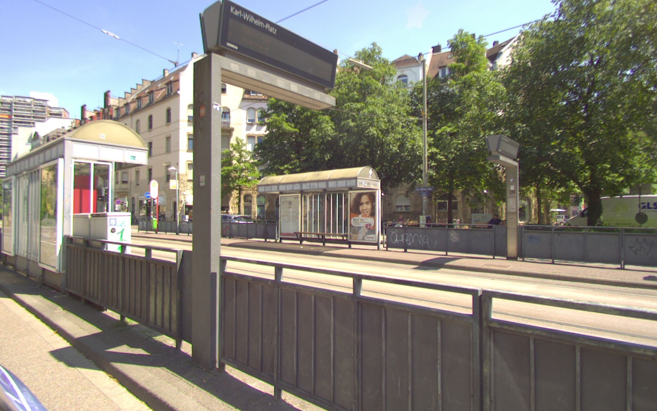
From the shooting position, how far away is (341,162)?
1104 inches

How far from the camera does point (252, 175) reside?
41.1 metres

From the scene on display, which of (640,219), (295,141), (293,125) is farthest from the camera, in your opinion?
(295,141)

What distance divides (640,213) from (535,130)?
8481 mm

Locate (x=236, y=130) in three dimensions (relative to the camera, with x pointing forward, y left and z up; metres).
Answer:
(45.16, 11.24, 8.87)

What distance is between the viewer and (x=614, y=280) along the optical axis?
7.75 meters

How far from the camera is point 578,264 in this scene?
996cm

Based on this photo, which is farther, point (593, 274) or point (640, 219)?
point (640, 219)

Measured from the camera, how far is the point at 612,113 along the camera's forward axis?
17442mm

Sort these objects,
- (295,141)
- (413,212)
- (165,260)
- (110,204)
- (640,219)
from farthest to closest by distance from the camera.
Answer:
(413,212), (295,141), (640,219), (165,260), (110,204)

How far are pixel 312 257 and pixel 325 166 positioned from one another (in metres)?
14.2

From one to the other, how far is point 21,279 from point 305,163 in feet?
81.9

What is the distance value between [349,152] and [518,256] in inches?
626

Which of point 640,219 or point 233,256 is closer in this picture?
point 233,256

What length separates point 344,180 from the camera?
503 inches

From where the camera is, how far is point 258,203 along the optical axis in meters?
45.5

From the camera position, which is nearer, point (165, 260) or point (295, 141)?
point (165, 260)

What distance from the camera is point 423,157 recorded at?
81.9 ft

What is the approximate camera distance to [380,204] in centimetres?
1347

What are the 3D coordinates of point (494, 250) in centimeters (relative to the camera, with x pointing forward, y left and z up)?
(1102, -478, -124)

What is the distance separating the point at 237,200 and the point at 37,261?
38.5 m

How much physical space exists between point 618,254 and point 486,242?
300 centimetres

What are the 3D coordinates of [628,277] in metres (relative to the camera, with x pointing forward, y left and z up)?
(7.96, -6.13, -1.42)
